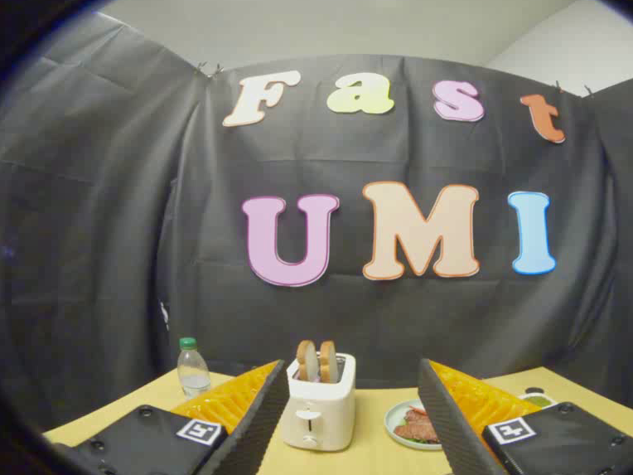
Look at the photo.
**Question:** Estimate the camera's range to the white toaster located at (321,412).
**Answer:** 13.9 inches

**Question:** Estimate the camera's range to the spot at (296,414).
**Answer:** 13.5 inches

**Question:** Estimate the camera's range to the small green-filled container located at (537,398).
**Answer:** 14.6 inches

